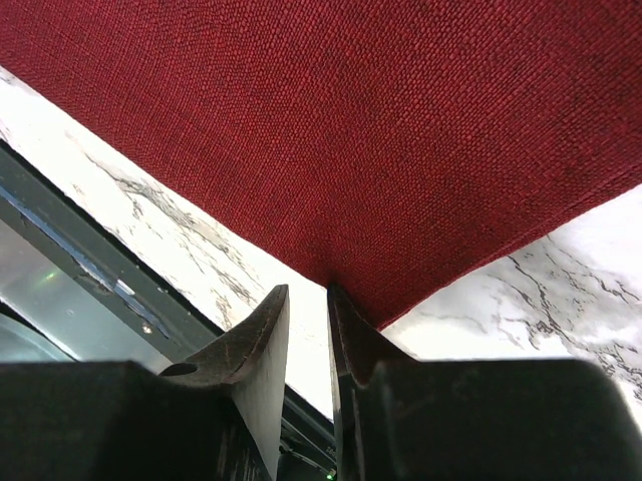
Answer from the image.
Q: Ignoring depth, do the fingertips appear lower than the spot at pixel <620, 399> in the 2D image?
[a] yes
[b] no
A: b
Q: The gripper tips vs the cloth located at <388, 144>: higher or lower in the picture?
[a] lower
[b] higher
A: a
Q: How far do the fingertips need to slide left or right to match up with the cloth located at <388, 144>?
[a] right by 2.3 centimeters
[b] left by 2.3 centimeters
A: a
